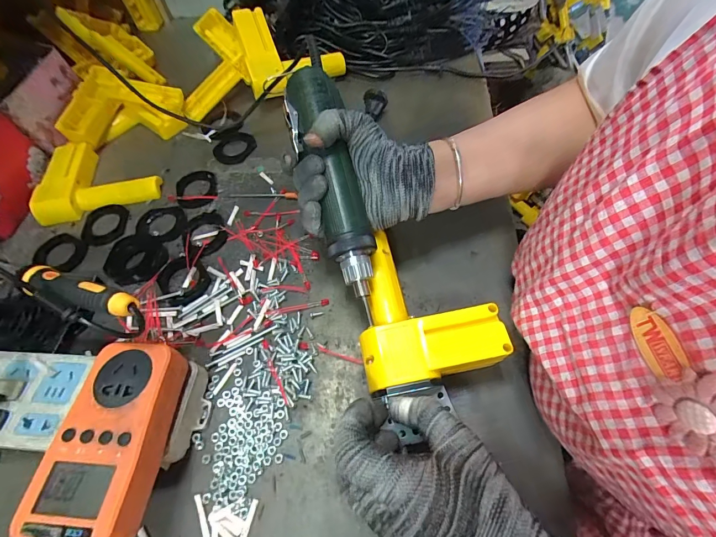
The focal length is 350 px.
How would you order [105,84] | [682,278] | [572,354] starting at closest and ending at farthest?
[682,278] → [572,354] → [105,84]

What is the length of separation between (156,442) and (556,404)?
0.284 m

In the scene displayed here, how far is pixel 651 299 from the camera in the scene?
0.599 ft

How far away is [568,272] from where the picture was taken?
22.4 cm

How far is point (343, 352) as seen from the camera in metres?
0.332

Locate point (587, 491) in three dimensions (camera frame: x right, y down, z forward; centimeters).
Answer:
(21.3, 20.6, 32.8)

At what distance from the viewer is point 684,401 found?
161mm

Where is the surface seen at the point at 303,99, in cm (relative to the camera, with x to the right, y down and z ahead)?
(-5.0, -15.3, 32.1)

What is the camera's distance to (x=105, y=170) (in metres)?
0.488

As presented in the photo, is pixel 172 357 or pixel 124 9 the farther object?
pixel 124 9

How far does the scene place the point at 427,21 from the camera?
22.78 inches

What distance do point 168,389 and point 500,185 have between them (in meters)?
0.333

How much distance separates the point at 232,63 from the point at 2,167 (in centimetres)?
31.6

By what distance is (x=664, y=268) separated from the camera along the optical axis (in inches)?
6.47

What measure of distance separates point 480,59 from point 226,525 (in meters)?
0.671

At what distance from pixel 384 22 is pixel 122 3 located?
1.587 feet

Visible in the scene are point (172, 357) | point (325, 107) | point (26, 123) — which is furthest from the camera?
point (26, 123)

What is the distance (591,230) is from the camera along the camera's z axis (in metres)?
0.210

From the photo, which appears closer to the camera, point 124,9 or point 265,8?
point 265,8

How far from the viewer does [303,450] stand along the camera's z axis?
0.293 metres

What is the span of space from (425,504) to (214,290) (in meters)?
0.279

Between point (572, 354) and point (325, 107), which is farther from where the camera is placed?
point (325, 107)

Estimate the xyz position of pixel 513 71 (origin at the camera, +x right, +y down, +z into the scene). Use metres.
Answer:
(0.487, -0.617, 1.110)
